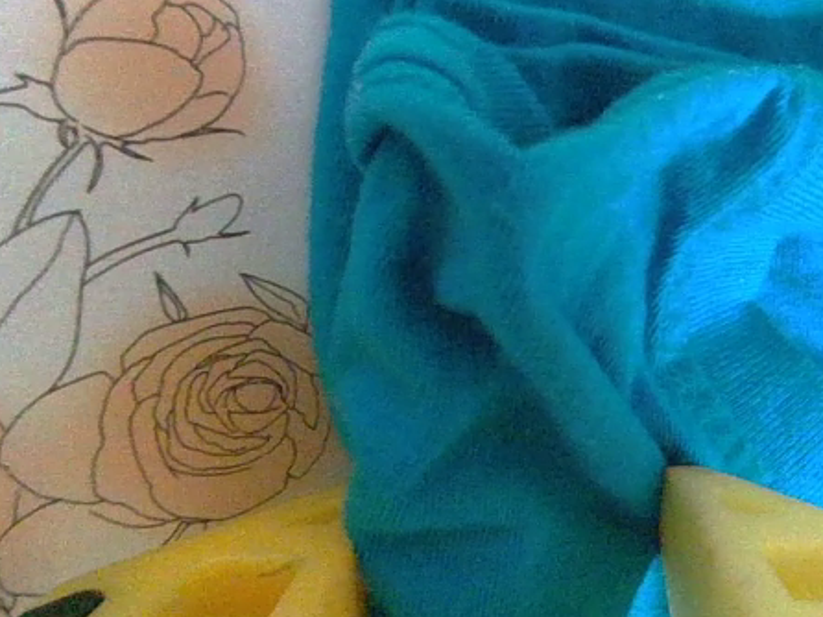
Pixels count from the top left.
Query: To have my jaws aim straight at the blue cloth at x=668, y=202, which way in my camera view: up or down?
Result: Up
Query: Report the depth value at the blue cloth at x=668, y=202. (Unit: inches) Roughly is fine.
Result: 3 in
Query: You're trying to reach the blue cloth at x=668, y=202. Move left or right?
Result: Right
